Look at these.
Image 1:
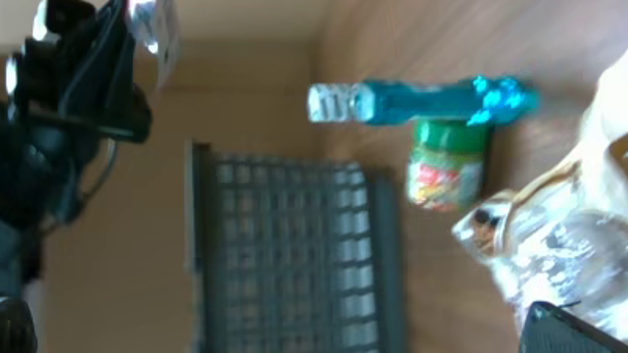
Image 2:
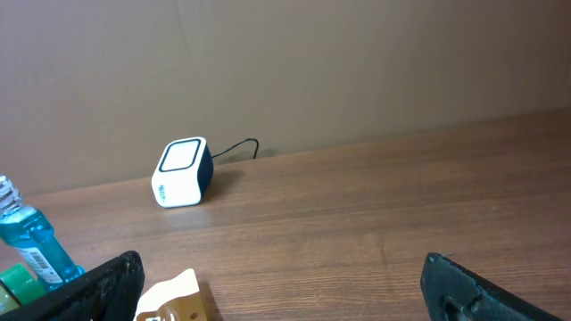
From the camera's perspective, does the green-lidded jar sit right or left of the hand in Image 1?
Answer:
Right
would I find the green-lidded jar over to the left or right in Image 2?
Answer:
Left
